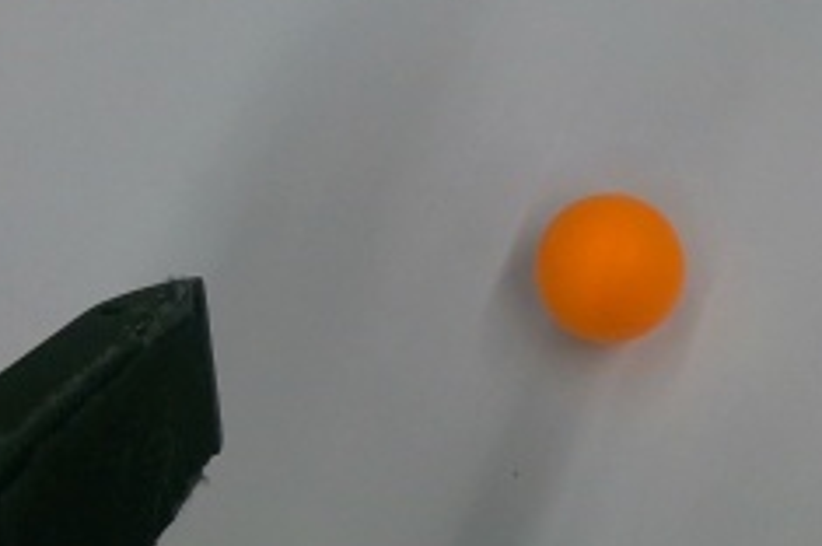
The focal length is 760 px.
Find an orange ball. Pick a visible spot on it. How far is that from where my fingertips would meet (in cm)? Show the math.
Where the fingertips would meet: at (582, 306), depth: about 11.4 cm
Orange ball: at (613, 264), depth: about 19.6 cm
Ahead = object depth - fingertip depth = 19.6 - 11.4 = 8.2 cm
Right of the fingertips: about 1.5 cm
Down from the fingertips: about -0.5 cm
Total distance = sqrt(ahead^2 + right^2 + down^2) = sqrt(8.2^2 + 1.5^2 + (-0.5)^2) = 8.4 cm
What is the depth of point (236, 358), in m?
0.241
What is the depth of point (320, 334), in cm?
24.0
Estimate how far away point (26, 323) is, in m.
0.253
